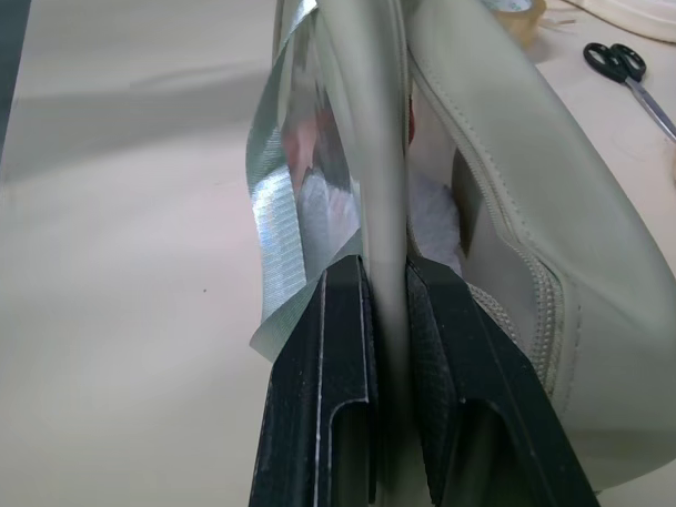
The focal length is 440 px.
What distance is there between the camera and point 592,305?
0.09m

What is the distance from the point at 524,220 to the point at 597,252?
0.056ft

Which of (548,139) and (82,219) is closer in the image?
(548,139)

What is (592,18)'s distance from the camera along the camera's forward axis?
503mm

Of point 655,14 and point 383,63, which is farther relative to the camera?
point 655,14

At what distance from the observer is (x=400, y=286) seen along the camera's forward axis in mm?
80

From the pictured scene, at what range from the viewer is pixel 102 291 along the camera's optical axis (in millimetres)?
236

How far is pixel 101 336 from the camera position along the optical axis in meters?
0.22

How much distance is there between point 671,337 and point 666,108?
0.44 meters

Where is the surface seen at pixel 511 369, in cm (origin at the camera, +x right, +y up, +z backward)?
(2.4, -1.6, -6.2)

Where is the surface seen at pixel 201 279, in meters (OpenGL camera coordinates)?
(-0.076, -0.014, -0.246)

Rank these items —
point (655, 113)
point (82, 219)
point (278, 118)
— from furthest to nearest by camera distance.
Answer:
1. point (655, 113)
2. point (82, 219)
3. point (278, 118)

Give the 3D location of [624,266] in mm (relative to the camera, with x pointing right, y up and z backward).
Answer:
(63, -3, -95)

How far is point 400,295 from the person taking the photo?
79mm

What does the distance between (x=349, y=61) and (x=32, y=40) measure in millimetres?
398

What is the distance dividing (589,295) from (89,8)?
0.49 meters

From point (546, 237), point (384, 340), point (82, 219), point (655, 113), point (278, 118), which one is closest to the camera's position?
point (384, 340)

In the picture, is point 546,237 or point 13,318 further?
point 13,318

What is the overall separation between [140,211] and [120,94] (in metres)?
0.13

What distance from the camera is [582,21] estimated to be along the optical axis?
19.52 inches

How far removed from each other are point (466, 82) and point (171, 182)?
0.22 m

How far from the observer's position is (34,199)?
0.27 meters

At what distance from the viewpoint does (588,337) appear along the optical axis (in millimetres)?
83
